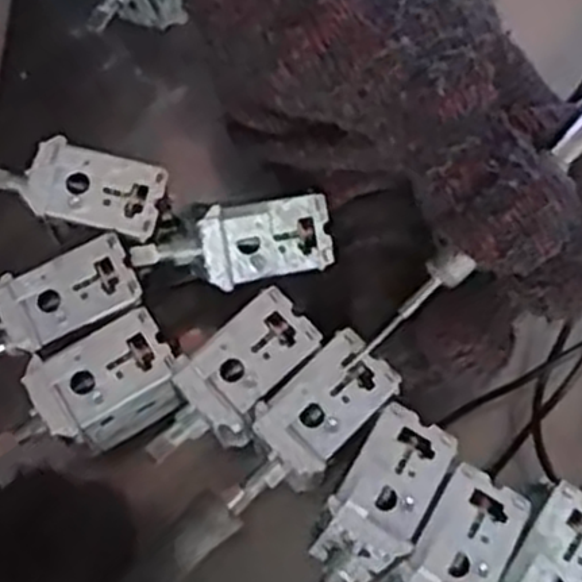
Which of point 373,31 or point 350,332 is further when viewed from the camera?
point 350,332

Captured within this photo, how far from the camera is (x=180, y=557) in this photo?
243mm

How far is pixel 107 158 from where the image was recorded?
0.913 feet

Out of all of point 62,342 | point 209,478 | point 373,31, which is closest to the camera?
point 373,31

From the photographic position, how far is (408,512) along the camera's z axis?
0.25m

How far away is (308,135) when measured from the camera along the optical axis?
0.895 ft

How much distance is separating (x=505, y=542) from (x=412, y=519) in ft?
0.08

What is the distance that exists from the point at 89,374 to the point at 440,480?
0.321 ft

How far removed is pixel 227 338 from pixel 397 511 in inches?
2.50

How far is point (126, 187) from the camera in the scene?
0.28m

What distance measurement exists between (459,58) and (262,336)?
3.56 inches

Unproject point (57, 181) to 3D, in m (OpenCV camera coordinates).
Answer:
(-0.068, -0.032, 0.276)

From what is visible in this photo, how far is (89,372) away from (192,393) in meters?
0.03

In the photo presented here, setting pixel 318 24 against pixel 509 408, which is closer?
pixel 318 24

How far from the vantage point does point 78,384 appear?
262mm

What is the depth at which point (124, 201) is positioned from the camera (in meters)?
0.28

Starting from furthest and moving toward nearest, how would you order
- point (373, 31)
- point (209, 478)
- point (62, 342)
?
point (209, 478)
point (62, 342)
point (373, 31)

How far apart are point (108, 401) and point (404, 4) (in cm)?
13.0

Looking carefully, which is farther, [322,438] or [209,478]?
[209,478]

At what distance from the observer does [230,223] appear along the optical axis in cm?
26.6

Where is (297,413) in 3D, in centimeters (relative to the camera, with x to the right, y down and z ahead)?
(0.2, 3.2, 25.6)

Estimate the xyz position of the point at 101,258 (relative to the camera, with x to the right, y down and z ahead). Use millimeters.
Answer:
(-53, -9, 271)

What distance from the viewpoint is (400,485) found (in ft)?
0.83
